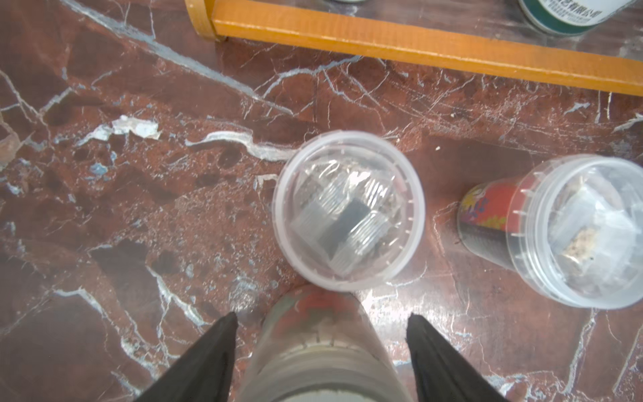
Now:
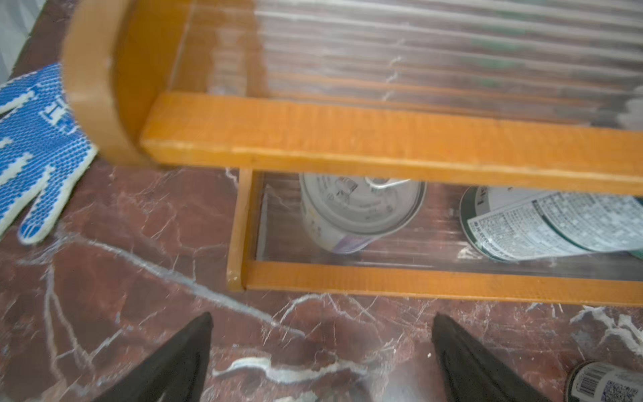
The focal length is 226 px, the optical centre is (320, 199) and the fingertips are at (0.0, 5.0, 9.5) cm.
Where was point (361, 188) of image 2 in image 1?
out of view
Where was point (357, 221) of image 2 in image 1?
out of view
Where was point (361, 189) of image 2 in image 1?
out of view
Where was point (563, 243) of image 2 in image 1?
out of view
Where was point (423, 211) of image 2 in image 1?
out of view
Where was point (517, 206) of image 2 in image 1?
out of view
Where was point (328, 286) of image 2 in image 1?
[323, 33]
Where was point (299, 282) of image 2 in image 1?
[286, 25]
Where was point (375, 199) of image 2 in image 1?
out of view
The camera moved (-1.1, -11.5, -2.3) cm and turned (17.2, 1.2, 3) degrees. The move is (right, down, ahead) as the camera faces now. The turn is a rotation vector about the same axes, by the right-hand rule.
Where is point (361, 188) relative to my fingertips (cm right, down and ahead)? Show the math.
In image 1: out of view, so can't triangulate
Estimated depth ≈ 13.0 cm
Right of the camera = (x - centre x) · depth / focal length = (361 - 320) · 13.0 / 226 = 2.4 cm
Down from the camera = (y - centre y) · depth / focal length = (188 - 199) · 13.0 / 226 = -0.6 cm
From the fingertips = (right, down, depth) - fingertips = (2.4, -0.6, 13.0) - (0.0, 5.0, 9.5) = (2.4, -5.6, 3.5) cm
If I closed now, would that point be between the fingertips? no
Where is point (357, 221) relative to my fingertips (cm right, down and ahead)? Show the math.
In image 1: out of view, so can't triangulate
Estimated depth ≈ 12.4 cm
Right of the camera = (x - centre x) · depth / focal length = (357 - 320) · 12.4 / 226 = 2.0 cm
Down from the camera = (y - centre y) · depth / focal length = (221 - 199) · 12.4 / 226 = 1.2 cm
From the fingertips = (right, down, depth) - fingertips = (2.0, 1.2, 12.4) - (0.0, 5.0, 9.5) = (2.0, -3.8, 2.9) cm
If I closed now, would that point be between the fingertips? no
